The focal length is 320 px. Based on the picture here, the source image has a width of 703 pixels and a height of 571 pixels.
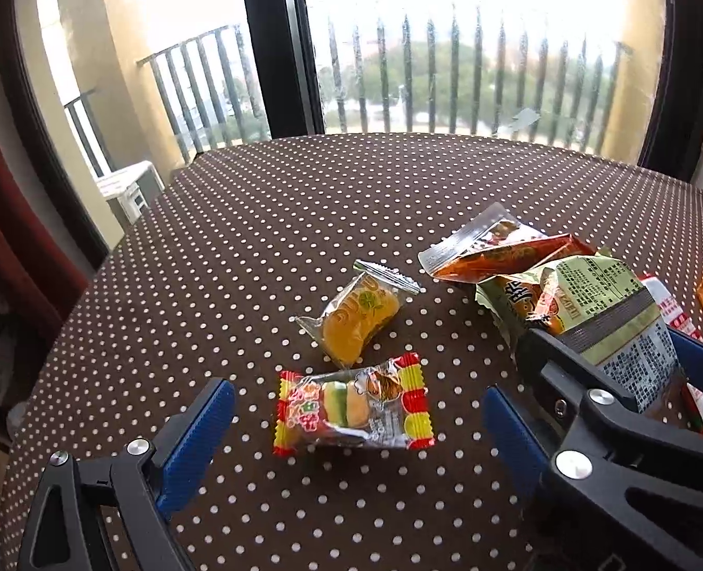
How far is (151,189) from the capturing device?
3.672ft

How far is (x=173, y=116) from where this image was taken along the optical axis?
1655 millimetres

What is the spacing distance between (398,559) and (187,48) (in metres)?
2.172

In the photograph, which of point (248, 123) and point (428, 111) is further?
point (248, 123)

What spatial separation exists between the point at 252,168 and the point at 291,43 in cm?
24.0

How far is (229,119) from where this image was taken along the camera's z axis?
1689mm

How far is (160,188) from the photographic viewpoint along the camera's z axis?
116.9cm

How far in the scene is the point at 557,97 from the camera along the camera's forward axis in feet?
1.333

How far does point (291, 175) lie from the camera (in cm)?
26.3

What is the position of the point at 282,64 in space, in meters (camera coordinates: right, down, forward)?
(-0.102, -0.322, 0.378)

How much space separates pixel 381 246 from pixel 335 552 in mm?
159

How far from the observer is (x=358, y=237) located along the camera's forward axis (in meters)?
0.197

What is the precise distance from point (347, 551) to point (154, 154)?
227.4 cm

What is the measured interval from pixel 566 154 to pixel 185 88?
207.9cm

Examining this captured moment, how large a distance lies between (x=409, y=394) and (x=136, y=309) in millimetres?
174

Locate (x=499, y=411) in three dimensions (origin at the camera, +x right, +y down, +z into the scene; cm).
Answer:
(4.5, 3.8, 8.4)

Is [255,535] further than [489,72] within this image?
No

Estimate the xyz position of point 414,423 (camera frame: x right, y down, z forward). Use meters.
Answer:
(0.022, 0.048, 0.103)

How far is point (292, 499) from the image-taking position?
0.328 ft

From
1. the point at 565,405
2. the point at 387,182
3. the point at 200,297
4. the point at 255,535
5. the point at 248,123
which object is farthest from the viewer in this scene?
the point at 248,123

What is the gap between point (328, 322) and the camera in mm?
129

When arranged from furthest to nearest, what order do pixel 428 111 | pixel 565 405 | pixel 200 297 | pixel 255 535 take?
1. pixel 428 111
2. pixel 200 297
3. pixel 255 535
4. pixel 565 405
